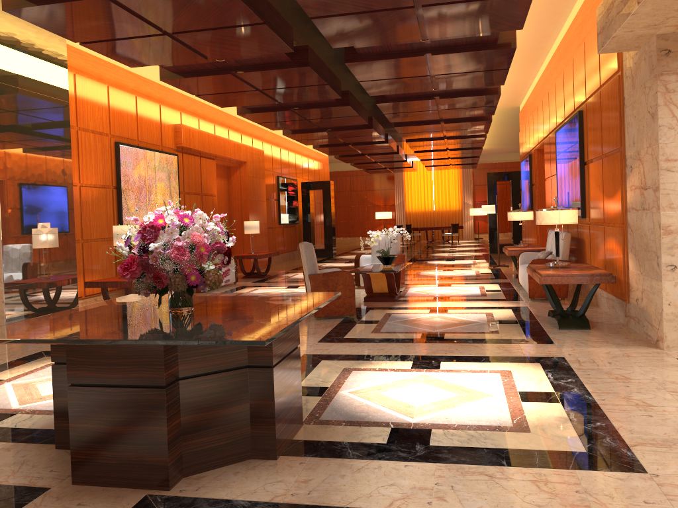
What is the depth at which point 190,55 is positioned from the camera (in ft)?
23.2

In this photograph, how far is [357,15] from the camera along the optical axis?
5.88m

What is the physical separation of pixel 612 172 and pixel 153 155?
7316mm

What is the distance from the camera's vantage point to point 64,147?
792 cm

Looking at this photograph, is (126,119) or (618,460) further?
(126,119)

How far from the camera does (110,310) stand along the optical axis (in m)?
3.55

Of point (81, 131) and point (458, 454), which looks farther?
point (81, 131)

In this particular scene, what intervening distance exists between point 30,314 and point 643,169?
7.04m

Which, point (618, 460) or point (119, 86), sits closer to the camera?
point (618, 460)

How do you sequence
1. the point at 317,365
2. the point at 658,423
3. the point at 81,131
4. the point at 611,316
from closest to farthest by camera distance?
1. the point at 658,423
2. the point at 317,365
3. the point at 611,316
4. the point at 81,131

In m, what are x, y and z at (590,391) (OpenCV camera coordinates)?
(1.73, 1.11, 4.02)

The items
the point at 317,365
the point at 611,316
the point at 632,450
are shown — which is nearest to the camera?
the point at 632,450

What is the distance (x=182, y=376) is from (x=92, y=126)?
6.79m

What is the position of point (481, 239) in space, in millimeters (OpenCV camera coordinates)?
(6933, 418, 28639)

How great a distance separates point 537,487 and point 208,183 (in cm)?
1080

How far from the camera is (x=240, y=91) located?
9159mm

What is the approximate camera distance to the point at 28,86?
7.29 m

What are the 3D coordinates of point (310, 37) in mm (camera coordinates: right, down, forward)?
(-460, -3085, 9361)

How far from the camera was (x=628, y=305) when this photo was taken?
20.2 feet

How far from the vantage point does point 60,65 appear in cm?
789

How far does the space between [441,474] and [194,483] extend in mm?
1188

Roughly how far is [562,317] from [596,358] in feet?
4.70

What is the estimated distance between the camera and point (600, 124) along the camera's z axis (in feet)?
22.7
